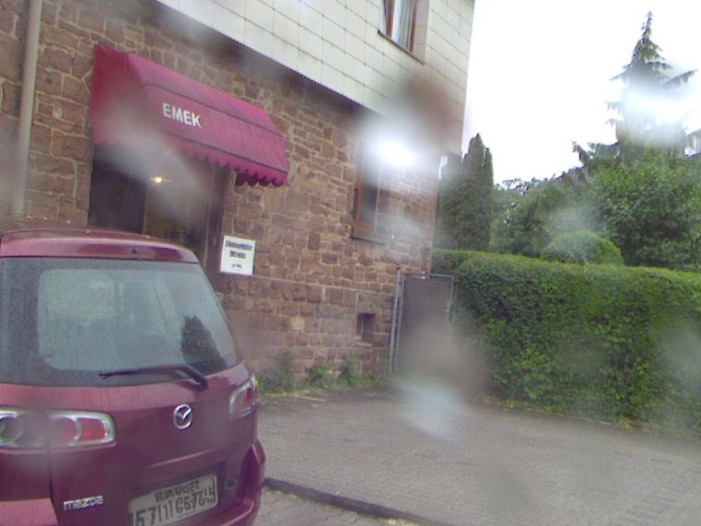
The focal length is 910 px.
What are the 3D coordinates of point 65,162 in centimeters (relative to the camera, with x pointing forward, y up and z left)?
(835, 88, 259)

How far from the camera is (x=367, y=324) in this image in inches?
543

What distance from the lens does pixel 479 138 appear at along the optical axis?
40192mm

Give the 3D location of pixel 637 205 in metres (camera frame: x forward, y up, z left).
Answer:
(18.21, 1.08, -5.74)

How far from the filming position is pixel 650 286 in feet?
40.3

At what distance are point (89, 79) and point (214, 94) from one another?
138cm

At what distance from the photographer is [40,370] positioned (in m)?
2.95

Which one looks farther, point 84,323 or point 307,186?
point 307,186

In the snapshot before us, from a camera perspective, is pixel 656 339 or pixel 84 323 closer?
pixel 84 323

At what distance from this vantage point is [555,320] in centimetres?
1277

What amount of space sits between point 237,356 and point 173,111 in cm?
520

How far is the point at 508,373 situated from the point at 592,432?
2.03 m

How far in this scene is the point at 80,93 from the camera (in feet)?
27.6

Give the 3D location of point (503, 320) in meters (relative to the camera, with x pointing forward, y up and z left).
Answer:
(13.23, -0.81, -2.23)

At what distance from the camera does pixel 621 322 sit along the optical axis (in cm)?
1234

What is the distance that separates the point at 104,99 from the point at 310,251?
430 centimetres

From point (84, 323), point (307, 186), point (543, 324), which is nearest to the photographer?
point (84, 323)

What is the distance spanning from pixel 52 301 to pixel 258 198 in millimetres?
8049

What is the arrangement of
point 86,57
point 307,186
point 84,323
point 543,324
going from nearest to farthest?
1. point 84,323
2. point 86,57
3. point 307,186
4. point 543,324

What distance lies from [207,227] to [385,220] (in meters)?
4.19

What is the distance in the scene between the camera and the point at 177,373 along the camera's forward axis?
10.7 feet

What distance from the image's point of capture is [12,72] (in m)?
7.78

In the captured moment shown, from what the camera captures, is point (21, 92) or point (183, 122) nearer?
point (21, 92)
